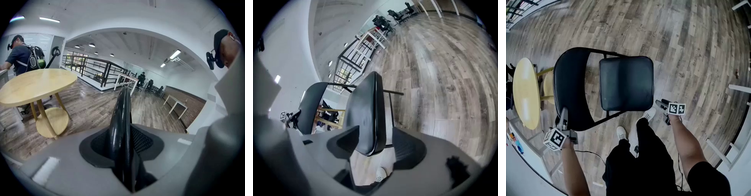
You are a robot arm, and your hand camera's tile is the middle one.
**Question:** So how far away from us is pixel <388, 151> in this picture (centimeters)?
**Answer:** 43.0

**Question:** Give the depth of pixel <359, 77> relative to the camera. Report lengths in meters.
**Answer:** 2.099

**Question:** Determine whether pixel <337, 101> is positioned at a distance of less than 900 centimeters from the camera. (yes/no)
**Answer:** Yes.

